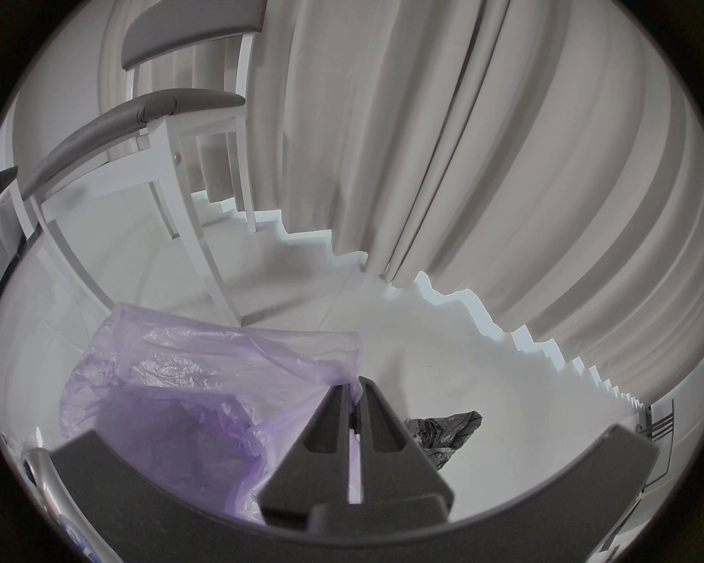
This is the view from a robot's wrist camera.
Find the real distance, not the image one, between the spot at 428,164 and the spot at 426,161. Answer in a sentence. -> The spot at 428,164 and the spot at 426,161 are 0.8 cm apart.
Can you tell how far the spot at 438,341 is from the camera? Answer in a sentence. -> The spot at 438,341 is at a depth of 48.8 cm.
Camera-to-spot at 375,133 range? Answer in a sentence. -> In camera coordinates, the spot at 375,133 has a depth of 34.4 cm.
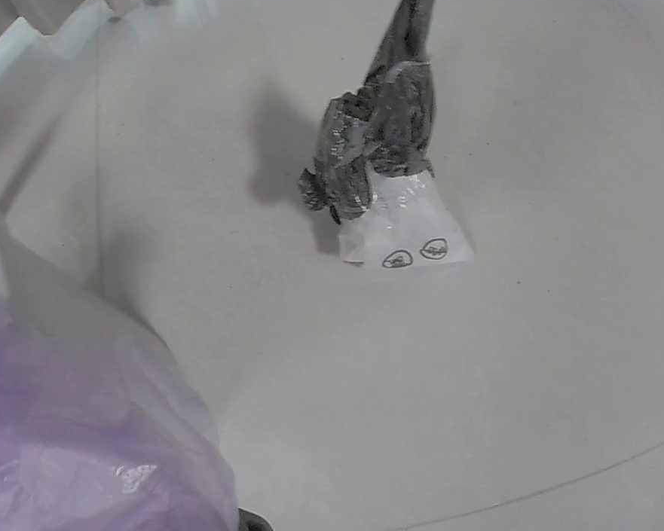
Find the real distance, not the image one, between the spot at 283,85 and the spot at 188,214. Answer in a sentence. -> The spot at 283,85 and the spot at 188,214 are 18.4 cm apart.
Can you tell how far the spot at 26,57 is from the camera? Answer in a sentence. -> The spot at 26,57 is at a depth of 46.0 cm.
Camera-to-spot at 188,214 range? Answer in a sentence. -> In camera coordinates, the spot at 188,214 has a depth of 36.2 cm.
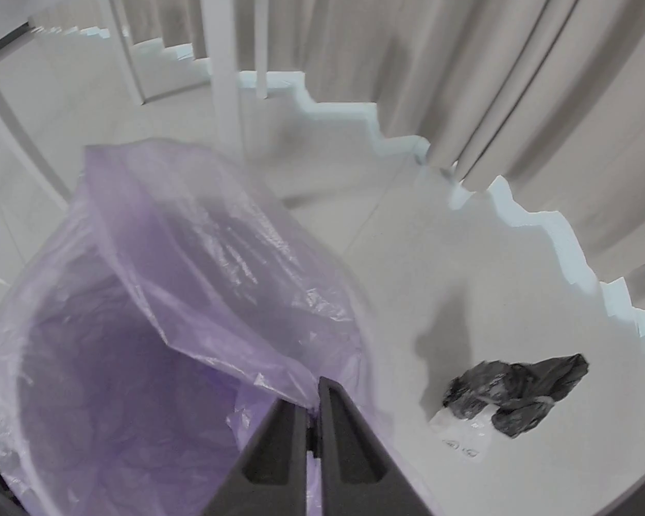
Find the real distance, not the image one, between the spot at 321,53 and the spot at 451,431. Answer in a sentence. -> The spot at 321,53 and the spot at 451,431 are 70.2 cm apart.
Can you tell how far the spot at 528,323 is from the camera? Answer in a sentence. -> The spot at 528,323 is at a depth of 42.1 cm.
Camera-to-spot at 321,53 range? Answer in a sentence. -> In camera coordinates, the spot at 321,53 has a depth of 47.6 cm.
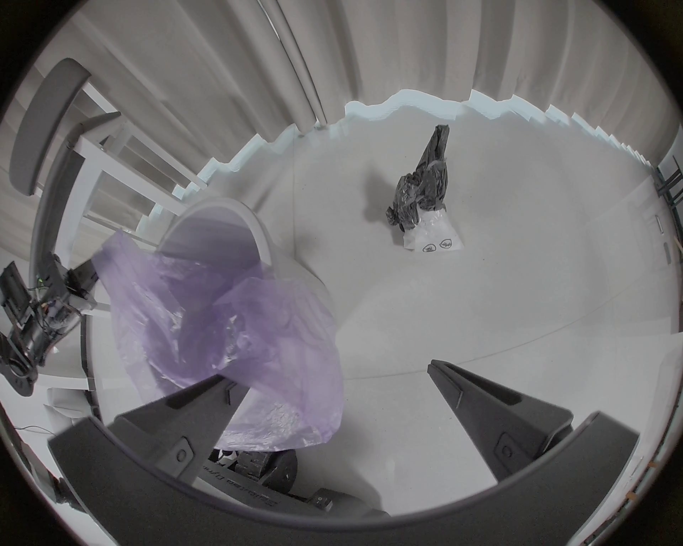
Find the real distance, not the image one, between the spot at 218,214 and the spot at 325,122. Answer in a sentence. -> The spot at 218,214 and the spot at 325,122 are 47.7 cm apart.
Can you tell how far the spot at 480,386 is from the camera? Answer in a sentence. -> The spot at 480,386 is at a depth of 5.4 cm.
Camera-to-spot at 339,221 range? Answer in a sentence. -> In camera coordinates, the spot at 339,221 has a depth of 39.4 cm.
